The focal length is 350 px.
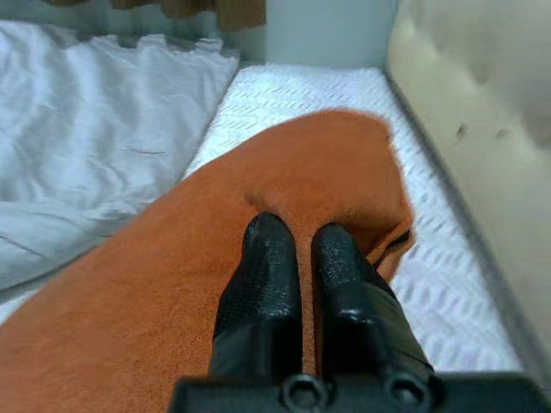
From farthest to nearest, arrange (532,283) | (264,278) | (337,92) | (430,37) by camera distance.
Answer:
(337,92), (430,37), (532,283), (264,278)

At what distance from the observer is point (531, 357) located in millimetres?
328

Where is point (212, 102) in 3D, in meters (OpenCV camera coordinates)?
(-0.130, -0.205, 0.711)

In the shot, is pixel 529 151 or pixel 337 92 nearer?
pixel 529 151

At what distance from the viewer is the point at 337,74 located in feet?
2.843

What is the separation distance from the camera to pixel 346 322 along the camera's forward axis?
0.062 meters

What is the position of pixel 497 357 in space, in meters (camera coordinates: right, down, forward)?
(0.215, 0.149, 0.340)

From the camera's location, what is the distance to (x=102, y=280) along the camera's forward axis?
12.2 centimetres

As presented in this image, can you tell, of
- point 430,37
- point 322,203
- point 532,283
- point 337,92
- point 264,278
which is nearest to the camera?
point 264,278

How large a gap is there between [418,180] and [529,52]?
22.3 cm

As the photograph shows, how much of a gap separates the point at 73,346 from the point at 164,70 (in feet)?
2.558

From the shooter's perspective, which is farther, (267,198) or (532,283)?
(532,283)

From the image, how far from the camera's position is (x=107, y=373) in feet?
0.315

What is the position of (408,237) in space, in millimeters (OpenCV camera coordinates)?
(50, 13, 132)

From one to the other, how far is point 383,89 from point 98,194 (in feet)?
2.155

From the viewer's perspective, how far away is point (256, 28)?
898 mm

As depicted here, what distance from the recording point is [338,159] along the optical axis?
0.427 feet

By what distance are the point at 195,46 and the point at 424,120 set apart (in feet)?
1.922

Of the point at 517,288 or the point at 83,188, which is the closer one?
the point at 517,288

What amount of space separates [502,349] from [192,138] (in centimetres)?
52.2

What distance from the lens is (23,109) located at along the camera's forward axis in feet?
2.061

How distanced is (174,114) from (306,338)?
644 mm

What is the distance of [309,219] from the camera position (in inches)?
3.68
